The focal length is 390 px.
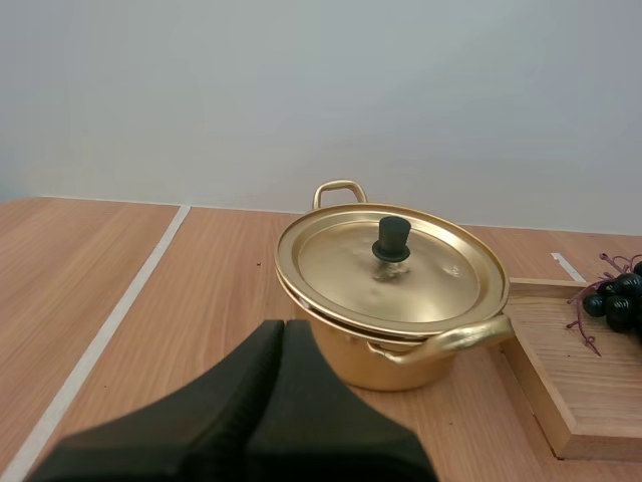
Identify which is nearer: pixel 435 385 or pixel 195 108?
pixel 435 385

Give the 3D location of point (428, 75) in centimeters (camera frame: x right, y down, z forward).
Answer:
(10.7, -17.4, 41.2)

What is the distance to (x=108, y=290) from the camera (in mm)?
341

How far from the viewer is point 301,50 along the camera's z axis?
39.7 centimetres

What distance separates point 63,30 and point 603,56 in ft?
1.807

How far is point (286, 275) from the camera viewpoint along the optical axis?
26.1 centimetres

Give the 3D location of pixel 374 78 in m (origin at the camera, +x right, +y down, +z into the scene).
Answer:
(0.049, -0.171, 0.413)

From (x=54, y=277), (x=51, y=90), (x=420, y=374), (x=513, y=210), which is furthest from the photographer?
(x=513, y=210)

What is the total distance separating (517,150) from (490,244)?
11.5 cm

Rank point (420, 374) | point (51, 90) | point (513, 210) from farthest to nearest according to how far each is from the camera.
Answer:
1. point (513, 210)
2. point (51, 90)
3. point (420, 374)

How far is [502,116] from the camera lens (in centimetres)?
43.6

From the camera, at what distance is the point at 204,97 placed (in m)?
0.422

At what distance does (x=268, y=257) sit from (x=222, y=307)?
0.289ft

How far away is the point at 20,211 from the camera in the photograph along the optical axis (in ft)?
1.461

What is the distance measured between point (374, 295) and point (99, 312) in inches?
8.97

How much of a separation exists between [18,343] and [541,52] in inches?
21.09

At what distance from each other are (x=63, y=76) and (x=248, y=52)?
0.199 m

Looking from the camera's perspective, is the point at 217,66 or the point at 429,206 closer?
the point at 217,66

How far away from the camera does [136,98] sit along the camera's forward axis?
16.58 inches

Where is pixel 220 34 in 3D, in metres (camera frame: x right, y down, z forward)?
(-0.108, -0.206, 0.388)

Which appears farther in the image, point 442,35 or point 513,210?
point 513,210

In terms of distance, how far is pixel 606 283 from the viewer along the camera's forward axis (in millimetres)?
339

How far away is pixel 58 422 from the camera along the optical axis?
0.771 ft
